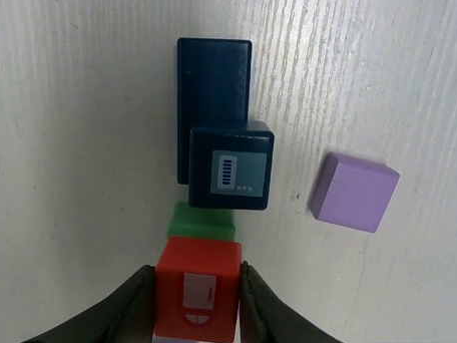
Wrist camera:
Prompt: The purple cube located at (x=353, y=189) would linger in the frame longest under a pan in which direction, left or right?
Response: right

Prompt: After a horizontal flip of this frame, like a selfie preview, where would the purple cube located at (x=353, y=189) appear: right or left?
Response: left

